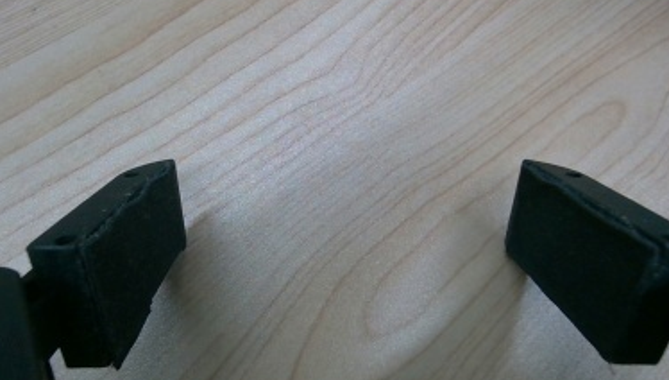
Prompt: How far away does the spot at column 428, row 79 sit from the point where this was shot?
[1] 264 mm
[2] 179 mm
[3] 388 mm
[4] 122 mm
Response: 4

Prompt: depth of the spot at column 494, row 133
[1] 240 mm
[2] 56 mm
[3] 116 mm
Response: 3

Prompt: How far back from the lens is the spot at column 535, row 219?
[1] 153 mm
[2] 275 mm
[3] 85 mm
[4] 496 mm
Response: 3

Prompt: What's the distance to the spot at column 240, row 183 from the camera position?
[1] 52 mm
[2] 105 mm
Response: 2

Prompt: How far into the scene is the spot at column 306, row 181, counting from the camera?
[1] 63 mm
[2] 106 mm
Response: 2

Prompt: The spot at column 176, row 76: more than 90 mm from the lens or not?
[1] Yes
[2] No
Response: 1

Prompt: What distance separates the spot at column 176, row 76 from the spot at column 494, row 133?
[1] 169 mm
[2] 98 mm
[3] 56 mm
Response: 2

Prompt: What depth does the camera see the spot at column 220, row 15 at?
[1] 129 mm
[2] 246 mm
[3] 67 mm
Response: 1

